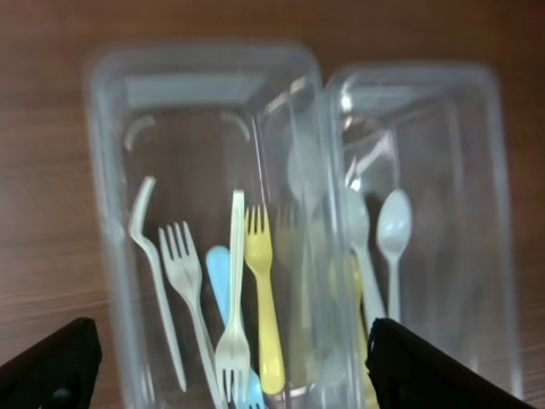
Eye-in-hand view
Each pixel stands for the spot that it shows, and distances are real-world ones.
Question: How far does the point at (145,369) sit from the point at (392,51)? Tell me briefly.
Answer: They're about 36.6 centimetres apart.

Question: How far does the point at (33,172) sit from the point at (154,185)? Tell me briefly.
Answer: They're about 8.9 centimetres apart.

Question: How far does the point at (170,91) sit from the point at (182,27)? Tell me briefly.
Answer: They're about 5.5 centimetres apart.

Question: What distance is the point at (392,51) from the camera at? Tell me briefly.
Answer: I'd say 37.1 centimetres.

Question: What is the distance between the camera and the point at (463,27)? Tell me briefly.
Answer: 40.4 centimetres from the camera.

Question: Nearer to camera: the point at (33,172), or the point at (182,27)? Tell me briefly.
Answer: The point at (33,172), it seems.

